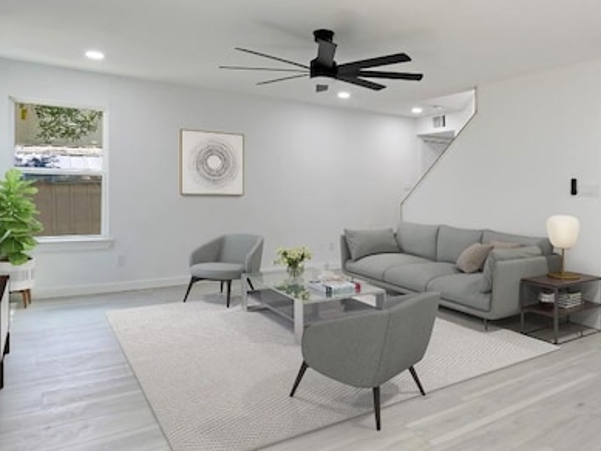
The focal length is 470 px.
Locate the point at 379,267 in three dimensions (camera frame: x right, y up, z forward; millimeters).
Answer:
(948, -491, 5484)

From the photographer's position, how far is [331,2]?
10.4 feet

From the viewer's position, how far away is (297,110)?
7.08 metres

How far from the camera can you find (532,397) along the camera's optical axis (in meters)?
2.96

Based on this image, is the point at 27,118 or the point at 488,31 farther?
the point at 27,118

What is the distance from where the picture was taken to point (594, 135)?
421cm

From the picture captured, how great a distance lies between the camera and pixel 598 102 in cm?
414

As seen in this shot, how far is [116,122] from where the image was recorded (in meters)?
5.92

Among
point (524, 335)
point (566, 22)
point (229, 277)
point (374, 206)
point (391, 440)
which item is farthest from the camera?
point (374, 206)

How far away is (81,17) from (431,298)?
342 centimetres

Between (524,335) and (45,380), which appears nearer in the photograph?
(45,380)

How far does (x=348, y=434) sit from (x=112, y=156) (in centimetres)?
463

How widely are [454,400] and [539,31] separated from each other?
114 inches

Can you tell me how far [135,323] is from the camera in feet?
15.4

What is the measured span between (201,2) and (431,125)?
5.77 metres

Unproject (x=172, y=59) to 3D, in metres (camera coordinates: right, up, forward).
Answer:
(-1.32, 1.74, 4.90)

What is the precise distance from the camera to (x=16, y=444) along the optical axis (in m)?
2.70

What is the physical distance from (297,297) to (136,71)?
11.1 feet

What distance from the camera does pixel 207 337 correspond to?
4.25 m

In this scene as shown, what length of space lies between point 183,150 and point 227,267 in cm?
198

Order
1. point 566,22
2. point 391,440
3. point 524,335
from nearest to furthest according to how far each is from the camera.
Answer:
point 391,440 → point 566,22 → point 524,335

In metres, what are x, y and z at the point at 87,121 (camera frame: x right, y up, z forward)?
(-2.58, 1.30, 5.92)

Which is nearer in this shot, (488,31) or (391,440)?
(391,440)
